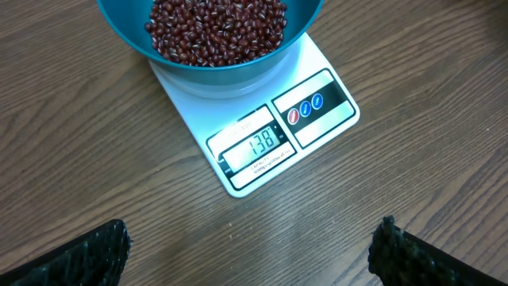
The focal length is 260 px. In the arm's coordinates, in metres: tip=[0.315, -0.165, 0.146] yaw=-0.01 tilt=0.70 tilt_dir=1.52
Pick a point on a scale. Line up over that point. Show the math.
Scale: pixel (317, 55)
Going straight down, the gripper lands at: (248, 219)
Offset right in the picture ≈ 0.066 m
Offset up in the picture ≈ 0.158 m
Picture right, in the arm's axes = (cos(yaw), sin(yaw)) = (cos(-0.01), sin(-0.01)) = (1.000, -0.010)
Picture up, in the arm's axes = (-sin(yaw), cos(yaw)) = (0.010, 1.000)
Move = offset right × picture right + offset up × picture up = 0.066 × (1.000, -0.010) + 0.158 × (0.010, 1.000) = (0.068, 0.157) m
Target = tip + move = (0.315, -0.165) + (0.068, 0.157) = (0.383, -0.008) m
Distance to move = √(0.068² + 0.157²) = 0.171 m
Lined up already (within 0.02 m)? 0.171 ≥ 0.02, so no
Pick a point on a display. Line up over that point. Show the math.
Display: pixel (262, 143)
Going straight down, the gripper lands at: (248, 219)
Offset right in the picture ≈ 0.011 m
Offset up in the picture ≈ 0.069 m
Picture right, in the arm's axes = (cos(yaw), sin(yaw)) = (cos(-0.01), sin(-0.01)) = (1.000, -0.010)
Picture up, in the arm's axes = (-sin(yaw), cos(yaw)) = (0.010, 1.000)
Move = offset right × picture right + offset up × picture up = 0.011 × (1.000, -0.010) + 0.069 × (0.010, 1.000) = (0.012, 0.069) m
Target = tip + move = (0.315, -0.165) + (0.012, 0.069) = (0.327, -0.096) m
Distance to move = √(0.012² + 0.069²) = 0.070 m
Lined up already (within 0.02 m)? 0.070 ≥ 0.02, so no
